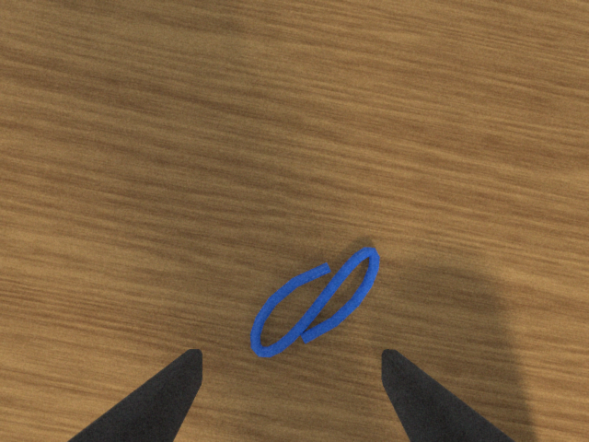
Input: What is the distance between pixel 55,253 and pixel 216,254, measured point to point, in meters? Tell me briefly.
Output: distance from pixel 55,253 to pixel 216,254 is roughly 0.104 meters
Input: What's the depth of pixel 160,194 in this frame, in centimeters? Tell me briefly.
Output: The camera is separated from pixel 160,194 by 24.9 centimeters.
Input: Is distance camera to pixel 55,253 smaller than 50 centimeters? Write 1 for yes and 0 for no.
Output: 1
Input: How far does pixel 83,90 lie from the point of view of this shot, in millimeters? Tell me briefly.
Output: From the viewpoint of this photo, pixel 83,90 is 249 millimeters away.
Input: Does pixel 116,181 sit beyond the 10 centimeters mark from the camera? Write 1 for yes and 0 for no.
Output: 1
